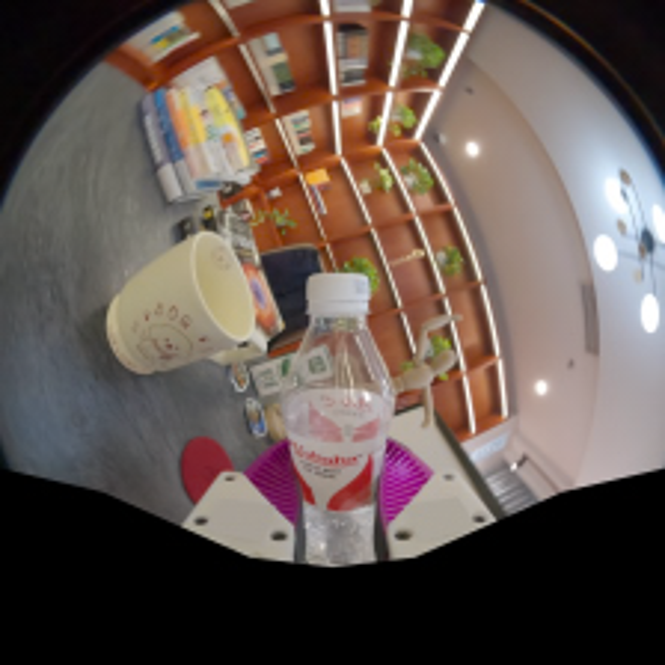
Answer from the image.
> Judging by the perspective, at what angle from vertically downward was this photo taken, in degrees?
around 84°
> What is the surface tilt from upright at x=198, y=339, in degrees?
around 2°
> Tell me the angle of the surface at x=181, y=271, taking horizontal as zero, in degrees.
around 89°
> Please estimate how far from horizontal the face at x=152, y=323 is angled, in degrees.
around 88°
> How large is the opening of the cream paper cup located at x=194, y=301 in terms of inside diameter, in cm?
around 8.4cm
